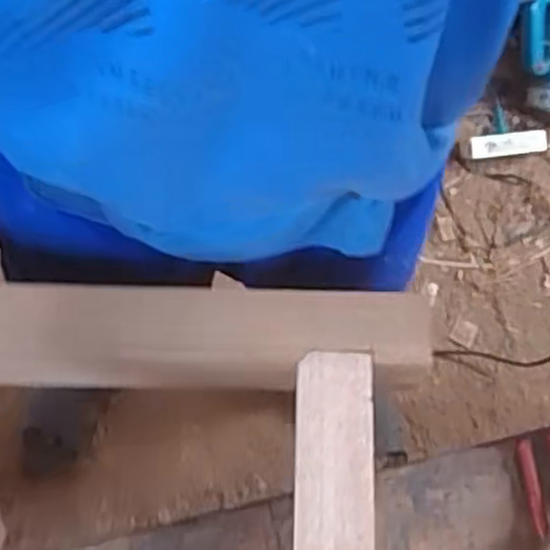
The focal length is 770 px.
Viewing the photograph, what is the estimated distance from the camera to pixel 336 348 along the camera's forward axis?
58.1 cm

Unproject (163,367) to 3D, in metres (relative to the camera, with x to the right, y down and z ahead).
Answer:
(-0.084, 0.069, 0.587)

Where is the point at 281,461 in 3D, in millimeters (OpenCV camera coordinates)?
(11, 300, 1255)

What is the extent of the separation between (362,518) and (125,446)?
81.3cm

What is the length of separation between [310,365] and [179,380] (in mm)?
101

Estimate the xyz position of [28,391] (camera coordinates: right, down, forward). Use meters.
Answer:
(-0.405, 0.191, 1.290)

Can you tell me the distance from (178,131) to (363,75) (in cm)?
9.8

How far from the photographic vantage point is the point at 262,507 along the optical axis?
0.64m

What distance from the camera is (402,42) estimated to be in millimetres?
303

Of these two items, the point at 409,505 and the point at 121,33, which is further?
the point at 409,505

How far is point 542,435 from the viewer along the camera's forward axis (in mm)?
644

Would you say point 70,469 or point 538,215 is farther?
point 538,215

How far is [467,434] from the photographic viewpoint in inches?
50.75

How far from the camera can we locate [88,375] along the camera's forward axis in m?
0.57

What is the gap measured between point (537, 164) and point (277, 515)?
1.05 meters

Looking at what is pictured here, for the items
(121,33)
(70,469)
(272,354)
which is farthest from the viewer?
(70,469)

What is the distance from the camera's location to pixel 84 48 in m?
0.32

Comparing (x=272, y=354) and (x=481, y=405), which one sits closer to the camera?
(x=272, y=354)

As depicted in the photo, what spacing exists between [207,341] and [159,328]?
3.8cm

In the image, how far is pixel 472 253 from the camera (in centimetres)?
141.3

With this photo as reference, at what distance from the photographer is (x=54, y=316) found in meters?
0.58

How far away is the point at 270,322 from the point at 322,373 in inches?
2.40

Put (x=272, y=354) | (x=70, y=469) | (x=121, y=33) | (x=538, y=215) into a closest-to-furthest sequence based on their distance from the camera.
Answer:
(x=121, y=33), (x=272, y=354), (x=70, y=469), (x=538, y=215)
